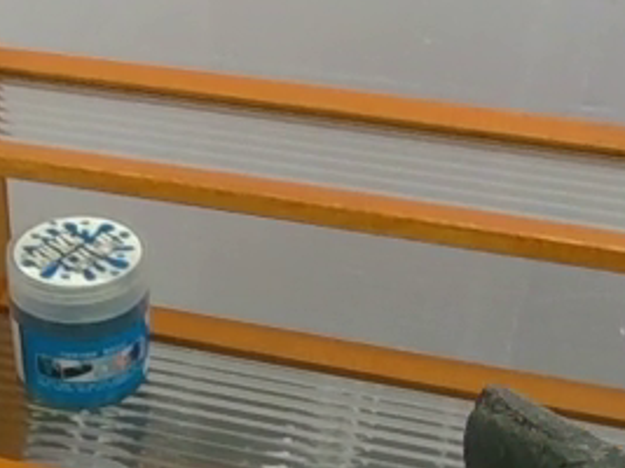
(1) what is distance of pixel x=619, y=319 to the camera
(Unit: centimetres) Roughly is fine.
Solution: Roughly 66cm
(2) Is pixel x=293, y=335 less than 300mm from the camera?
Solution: No
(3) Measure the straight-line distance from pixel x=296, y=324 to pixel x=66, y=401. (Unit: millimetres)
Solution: Roughly 267mm
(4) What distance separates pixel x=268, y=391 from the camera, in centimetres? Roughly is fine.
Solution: Roughly 49cm
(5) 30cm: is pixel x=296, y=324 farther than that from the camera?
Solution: Yes
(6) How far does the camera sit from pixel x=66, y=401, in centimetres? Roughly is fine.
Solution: Roughly 45cm
